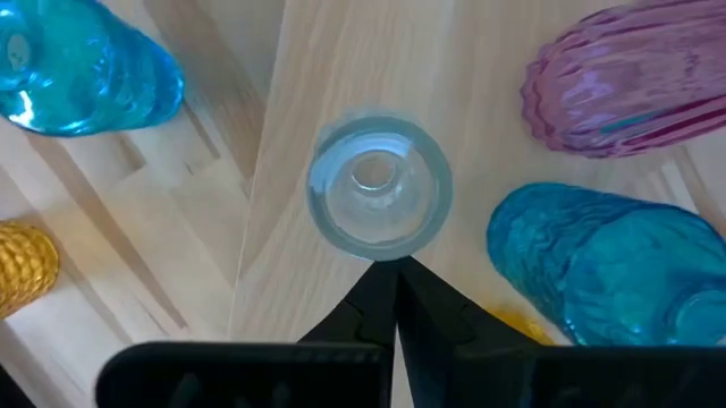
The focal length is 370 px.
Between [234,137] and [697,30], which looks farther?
[234,137]

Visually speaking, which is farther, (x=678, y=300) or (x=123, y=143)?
(x=123, y=143)

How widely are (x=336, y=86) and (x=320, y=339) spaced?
16.5cm

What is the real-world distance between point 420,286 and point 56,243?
29.3cm

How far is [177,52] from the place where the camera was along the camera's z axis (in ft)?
0.785

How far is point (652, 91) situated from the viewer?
13.1 centimetres

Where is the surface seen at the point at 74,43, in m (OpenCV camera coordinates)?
(-0.125, -0.070, 0.156)

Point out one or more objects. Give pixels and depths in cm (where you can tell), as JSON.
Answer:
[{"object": "teal vase", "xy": [600, 266], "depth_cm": 12.5}, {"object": "clear vase", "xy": [380, 194]}, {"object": "pale shelf board", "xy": [477, 68], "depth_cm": 19.8}]

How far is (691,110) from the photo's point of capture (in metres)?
0.126

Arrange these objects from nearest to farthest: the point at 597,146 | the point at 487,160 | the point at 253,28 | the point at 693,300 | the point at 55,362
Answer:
the point at 693,300 → the point at 597,146 → the point at 487,160 → the point at 253,28 → the point at 55,362

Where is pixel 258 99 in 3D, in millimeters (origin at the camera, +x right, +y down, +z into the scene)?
(-71, -72, 244)

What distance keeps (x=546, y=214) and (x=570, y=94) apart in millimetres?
54

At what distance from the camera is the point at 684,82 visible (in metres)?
0.122

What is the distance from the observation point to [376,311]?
0.070 meters

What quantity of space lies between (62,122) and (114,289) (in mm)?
146

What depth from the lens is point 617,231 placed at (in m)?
0.125

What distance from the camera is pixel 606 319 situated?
126mm

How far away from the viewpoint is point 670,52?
0.125 m
